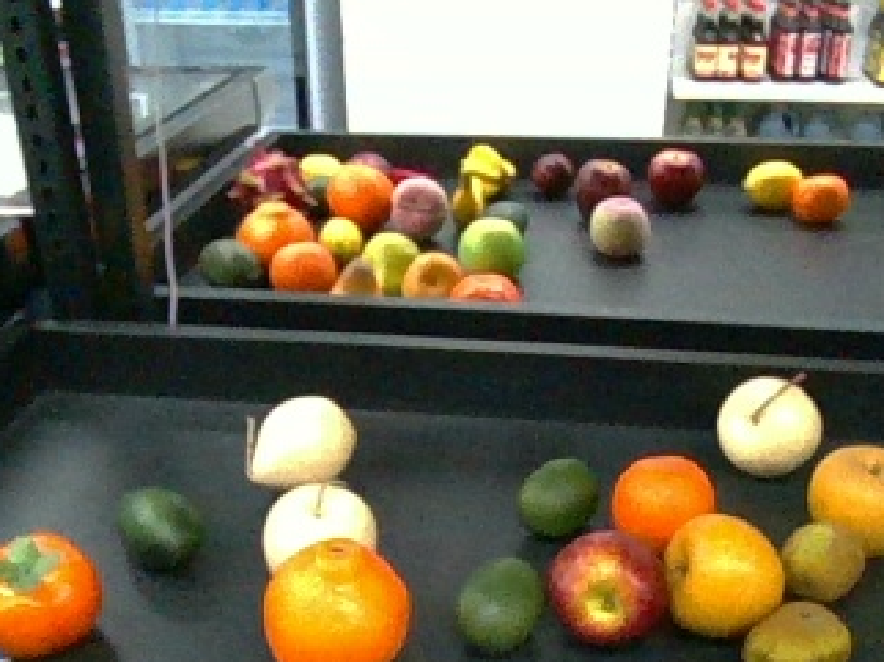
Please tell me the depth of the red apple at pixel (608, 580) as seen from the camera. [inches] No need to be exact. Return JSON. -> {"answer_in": 29}
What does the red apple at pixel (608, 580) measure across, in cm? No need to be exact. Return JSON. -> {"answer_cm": 8}
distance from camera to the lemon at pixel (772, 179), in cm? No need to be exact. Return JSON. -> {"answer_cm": 164}
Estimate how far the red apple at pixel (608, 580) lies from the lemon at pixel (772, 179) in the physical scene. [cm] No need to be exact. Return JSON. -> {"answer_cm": 111}
